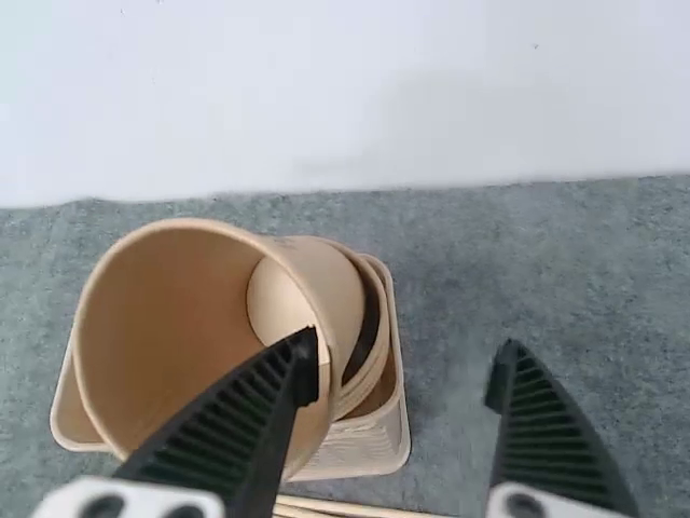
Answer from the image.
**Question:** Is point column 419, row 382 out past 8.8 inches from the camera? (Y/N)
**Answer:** Y

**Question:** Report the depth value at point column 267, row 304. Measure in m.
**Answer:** 0.209 metres

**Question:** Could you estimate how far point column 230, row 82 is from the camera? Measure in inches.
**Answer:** 14.6 inches

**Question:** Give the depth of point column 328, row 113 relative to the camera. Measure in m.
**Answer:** 0.392 metres

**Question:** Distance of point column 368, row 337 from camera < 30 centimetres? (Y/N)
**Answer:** Y

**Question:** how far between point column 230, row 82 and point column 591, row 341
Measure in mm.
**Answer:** 326 millimetres

